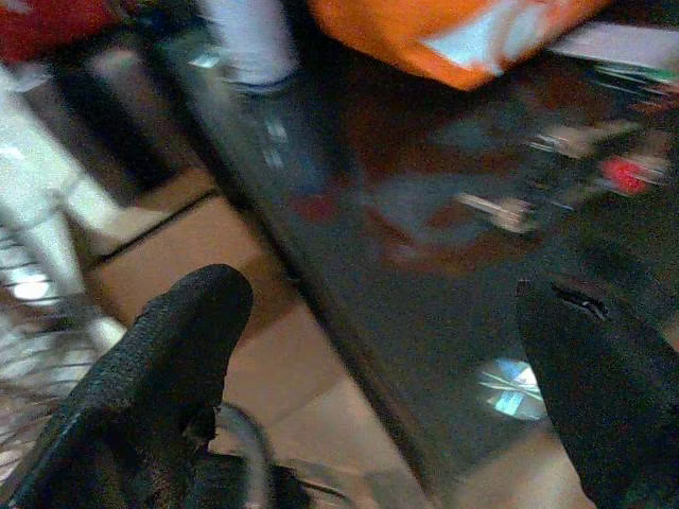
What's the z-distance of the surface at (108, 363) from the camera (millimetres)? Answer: 63
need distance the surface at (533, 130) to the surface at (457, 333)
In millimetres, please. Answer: 165
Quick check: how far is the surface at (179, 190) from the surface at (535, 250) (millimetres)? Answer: 786
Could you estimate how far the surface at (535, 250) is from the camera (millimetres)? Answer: 257
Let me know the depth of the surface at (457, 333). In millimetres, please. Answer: 243
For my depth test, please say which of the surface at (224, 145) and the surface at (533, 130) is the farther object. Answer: surface at (224, 145)
